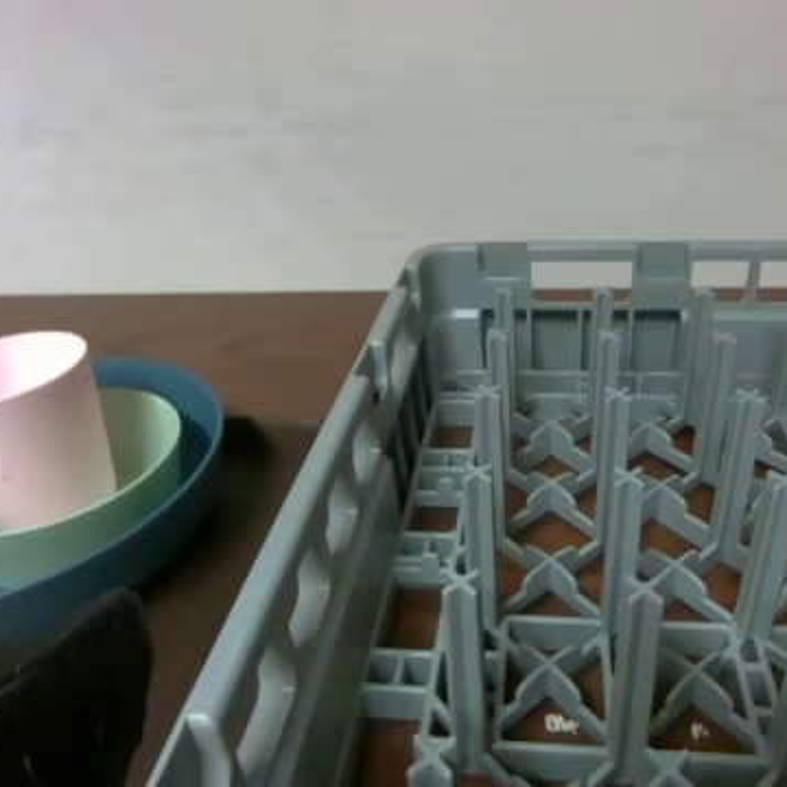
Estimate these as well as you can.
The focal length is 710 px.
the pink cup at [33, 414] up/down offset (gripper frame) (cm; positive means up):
-6.4
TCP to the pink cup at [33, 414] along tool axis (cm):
19.8
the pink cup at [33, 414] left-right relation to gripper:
left
